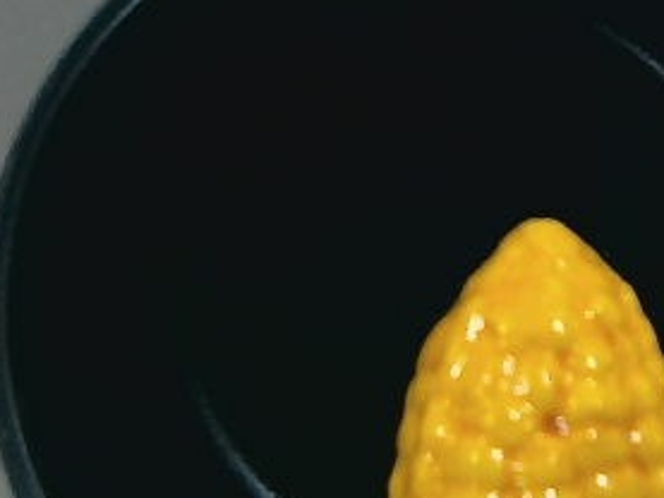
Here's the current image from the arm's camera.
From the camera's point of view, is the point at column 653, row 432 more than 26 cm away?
No.
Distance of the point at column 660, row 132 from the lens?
27.3 cm.
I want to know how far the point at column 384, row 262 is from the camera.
28.9 cm.
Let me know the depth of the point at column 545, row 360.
15.0 cm.
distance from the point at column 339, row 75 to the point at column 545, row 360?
14.7 cm.
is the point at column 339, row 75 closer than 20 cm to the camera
No.
